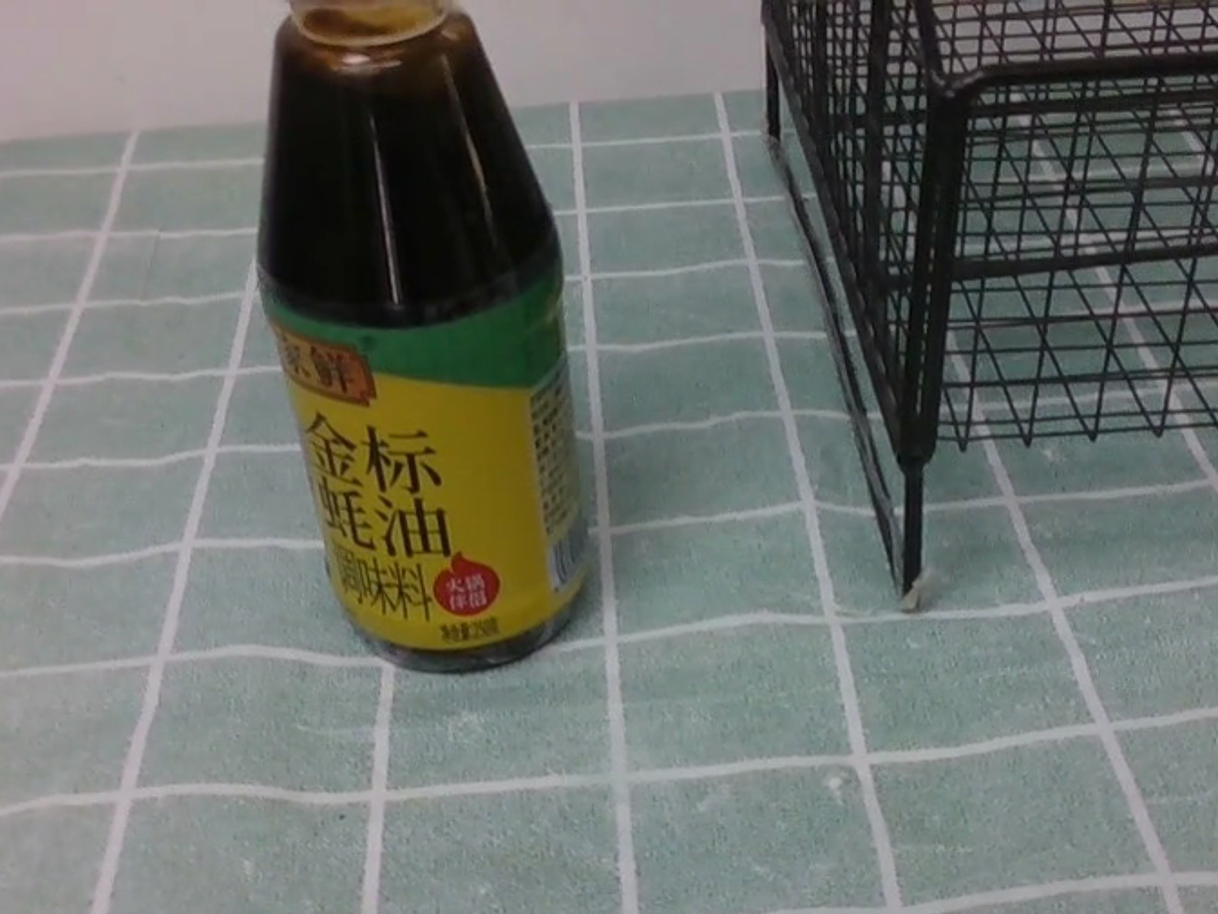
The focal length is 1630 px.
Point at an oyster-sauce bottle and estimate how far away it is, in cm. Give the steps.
Position in the image: (418, 361)
Opposite edges: (277, 348), (563, 314)
Size in pixels = √((563 − 277)² + (348 − 314)²) = 288 px
True size ≈ 5.2 cm
Depth = focal length × true size ÷ size in pixels = 1630 × 5.2 ÷ 288 = 29.4 cm
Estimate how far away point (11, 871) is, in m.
0.301
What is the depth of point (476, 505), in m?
0.314
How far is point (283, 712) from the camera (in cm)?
33.3
